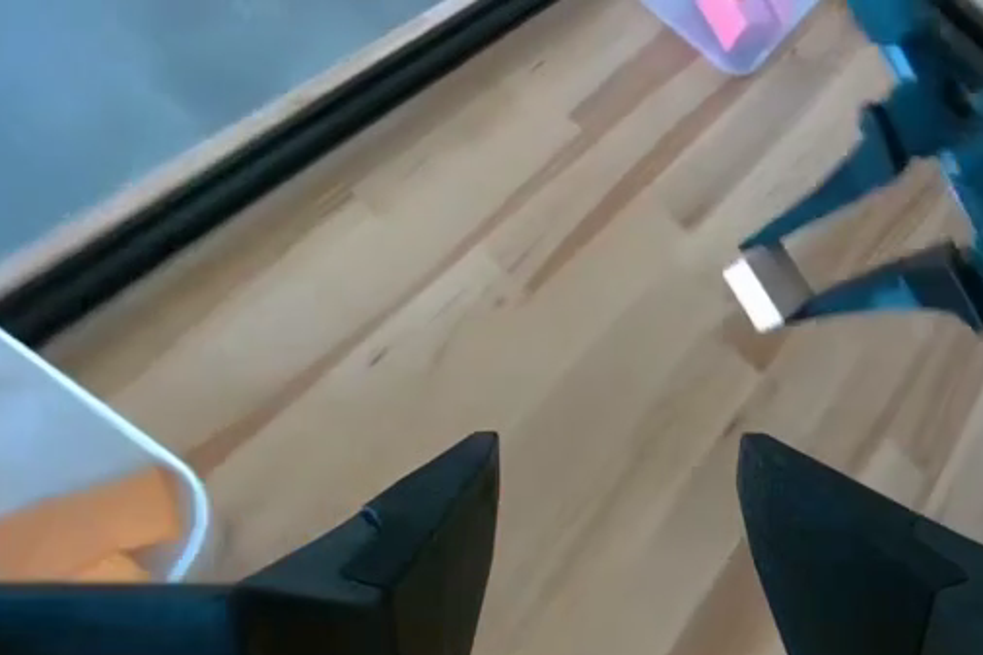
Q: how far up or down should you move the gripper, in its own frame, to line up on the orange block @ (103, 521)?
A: 9.7 centimeters down
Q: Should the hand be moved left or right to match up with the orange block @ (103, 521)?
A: Left
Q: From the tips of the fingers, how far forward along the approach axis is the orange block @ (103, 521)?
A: Roughly 12.2 centimeters
